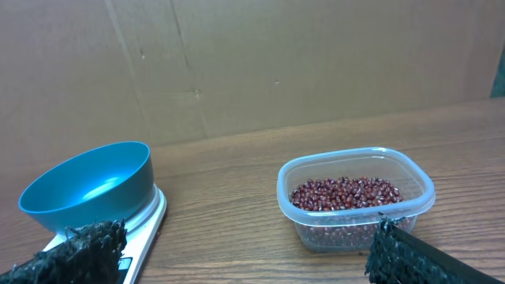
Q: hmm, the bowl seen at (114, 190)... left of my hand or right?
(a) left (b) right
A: (a) left
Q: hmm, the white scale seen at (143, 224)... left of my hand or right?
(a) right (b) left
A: (b) left
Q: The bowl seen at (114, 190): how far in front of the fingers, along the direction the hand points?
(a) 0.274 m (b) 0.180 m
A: (b) 0.180 m
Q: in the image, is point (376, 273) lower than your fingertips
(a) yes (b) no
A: (a) yes
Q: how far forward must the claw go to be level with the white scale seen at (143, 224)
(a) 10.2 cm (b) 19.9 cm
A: (b) 19.9 cm
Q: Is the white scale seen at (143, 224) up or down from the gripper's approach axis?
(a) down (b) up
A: (a) down
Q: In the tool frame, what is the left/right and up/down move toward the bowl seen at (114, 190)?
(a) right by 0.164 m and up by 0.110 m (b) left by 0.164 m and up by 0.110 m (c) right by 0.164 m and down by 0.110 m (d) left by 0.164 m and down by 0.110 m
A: (d) left by 0.164 m and down by 0.110 m
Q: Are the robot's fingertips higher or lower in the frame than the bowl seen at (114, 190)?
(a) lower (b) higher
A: (a) lower
